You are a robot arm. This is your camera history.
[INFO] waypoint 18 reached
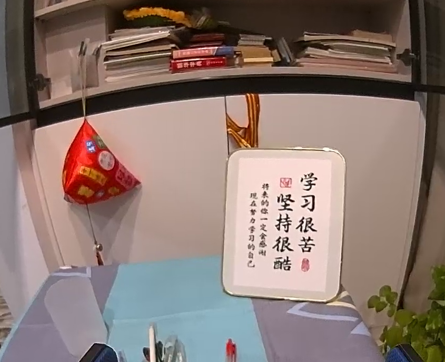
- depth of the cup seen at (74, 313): 38.8 centimetres.
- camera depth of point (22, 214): 76.3 centimetres.
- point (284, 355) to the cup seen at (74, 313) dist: 29.4 centimetres.
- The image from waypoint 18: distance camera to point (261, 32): 94.9 centimetres.
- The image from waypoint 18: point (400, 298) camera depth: 92.9 centimetres.
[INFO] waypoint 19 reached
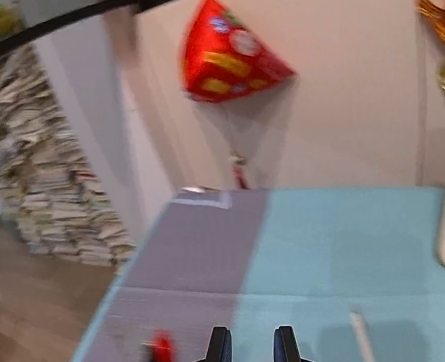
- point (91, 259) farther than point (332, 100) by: 73.1 centimetres.
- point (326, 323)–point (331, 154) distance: 42.5 centimetres.
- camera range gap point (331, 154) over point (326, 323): 36.1 centimetres.
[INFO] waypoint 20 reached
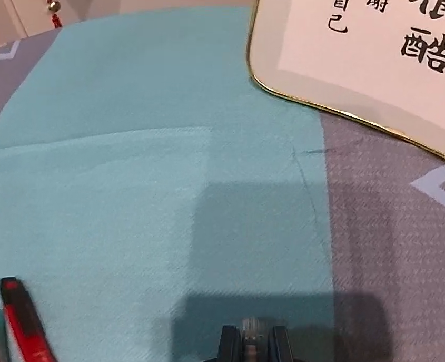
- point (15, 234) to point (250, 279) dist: 13.4 centimetres.
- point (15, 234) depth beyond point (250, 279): 2.5 centimetres.
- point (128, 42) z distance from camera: 25.9 centimetres.
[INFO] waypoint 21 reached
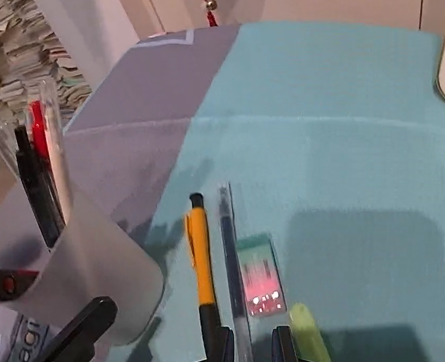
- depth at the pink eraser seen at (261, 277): 17.1 centimetres.
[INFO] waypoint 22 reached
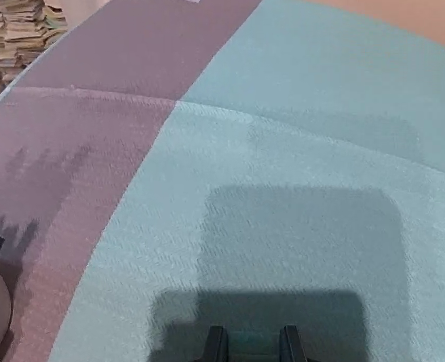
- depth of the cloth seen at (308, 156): 16.5 centimetres.
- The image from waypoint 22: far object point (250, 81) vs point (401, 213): Point (250, 81).
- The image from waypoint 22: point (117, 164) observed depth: 17.2 centimetres.
